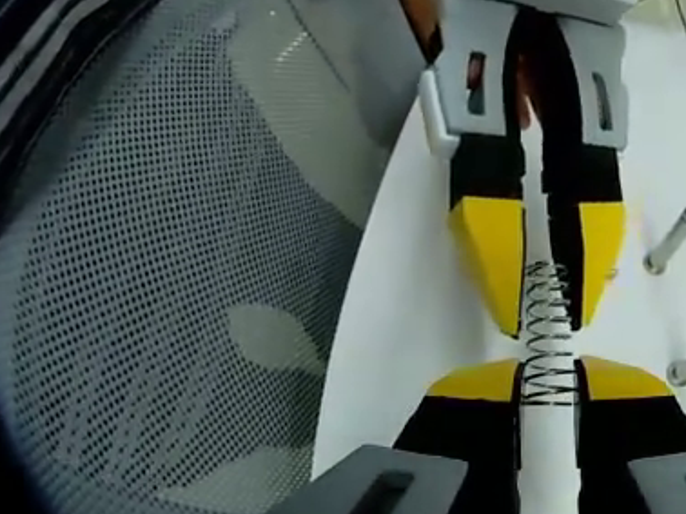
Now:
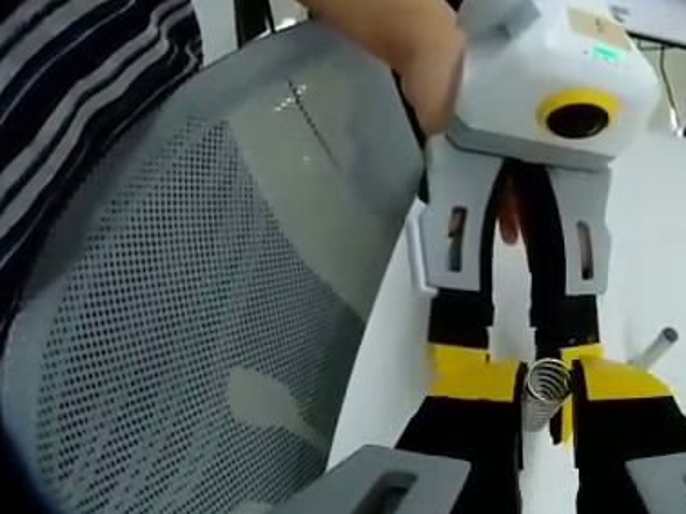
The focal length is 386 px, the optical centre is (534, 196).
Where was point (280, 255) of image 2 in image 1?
[277, 163]
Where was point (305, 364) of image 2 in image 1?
[309, 278]
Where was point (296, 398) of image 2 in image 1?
[300, 316]
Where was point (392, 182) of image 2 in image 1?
[392, 84]
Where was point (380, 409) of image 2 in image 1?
[386, 317]
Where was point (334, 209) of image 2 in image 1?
[334, 115]
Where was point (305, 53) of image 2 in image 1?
out of view
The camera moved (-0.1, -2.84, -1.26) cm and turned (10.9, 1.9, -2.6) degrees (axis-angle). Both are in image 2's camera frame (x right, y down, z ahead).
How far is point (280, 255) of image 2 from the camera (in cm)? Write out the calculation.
Match in image 1: (277, 163)
Lens distortion: too large to triangulate
Depth ≈ 21.2 cm
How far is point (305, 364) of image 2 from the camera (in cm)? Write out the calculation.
Match in image 1: (309, 278)
Lens distortion: too large to triangulate
Depth ≈ 21.1 cm
